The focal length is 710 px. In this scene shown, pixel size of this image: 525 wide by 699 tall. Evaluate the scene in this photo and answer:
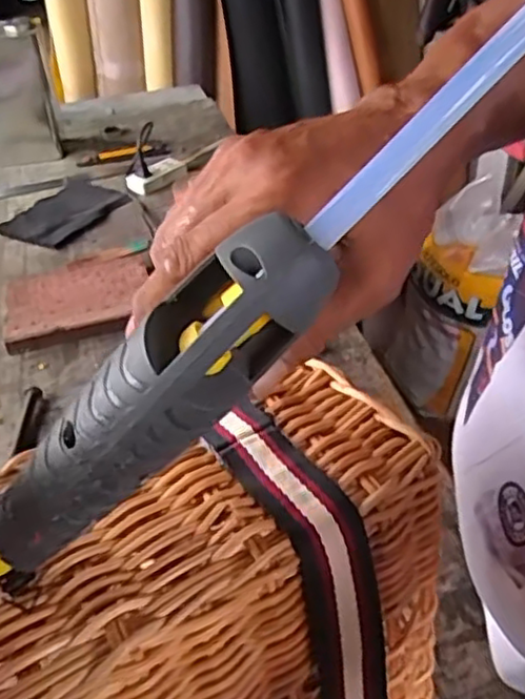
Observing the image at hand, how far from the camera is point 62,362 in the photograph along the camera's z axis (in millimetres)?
871

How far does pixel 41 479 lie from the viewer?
22.6 centimetres

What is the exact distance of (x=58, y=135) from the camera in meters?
1.46

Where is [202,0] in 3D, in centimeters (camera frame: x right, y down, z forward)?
(-18.2, -105.3, 205.5)

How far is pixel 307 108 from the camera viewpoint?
92.50 inches

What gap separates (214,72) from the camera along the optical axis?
2106 mm

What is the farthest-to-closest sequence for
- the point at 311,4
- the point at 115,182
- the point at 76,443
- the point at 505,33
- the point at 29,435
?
1. the point at 311,4
2. the point at 115,182
3. the point at 29,435
4. the point at 76,443
5. the point at 505,33

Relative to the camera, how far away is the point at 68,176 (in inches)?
51.55

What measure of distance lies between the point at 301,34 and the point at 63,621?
2322 mm

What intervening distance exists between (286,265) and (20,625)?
151 mm

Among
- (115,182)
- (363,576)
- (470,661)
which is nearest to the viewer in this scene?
(363,576)

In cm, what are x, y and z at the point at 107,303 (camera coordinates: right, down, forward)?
(-19.9, -6.2, 92.3)

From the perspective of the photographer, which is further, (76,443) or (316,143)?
(316,143)

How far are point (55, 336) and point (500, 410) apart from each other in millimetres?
633

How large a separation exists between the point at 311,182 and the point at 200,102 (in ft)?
4.74

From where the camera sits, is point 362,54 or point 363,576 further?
point 362,54

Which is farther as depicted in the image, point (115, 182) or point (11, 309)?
point (115, 182)

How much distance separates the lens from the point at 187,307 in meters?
0.23

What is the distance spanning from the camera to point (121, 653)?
0.24 m

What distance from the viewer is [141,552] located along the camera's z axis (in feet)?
0.88

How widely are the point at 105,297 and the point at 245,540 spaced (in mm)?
711

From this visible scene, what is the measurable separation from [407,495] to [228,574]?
79 millimetres

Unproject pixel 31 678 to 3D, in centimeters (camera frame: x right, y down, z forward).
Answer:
(-7.1, 10.1, 23.5)
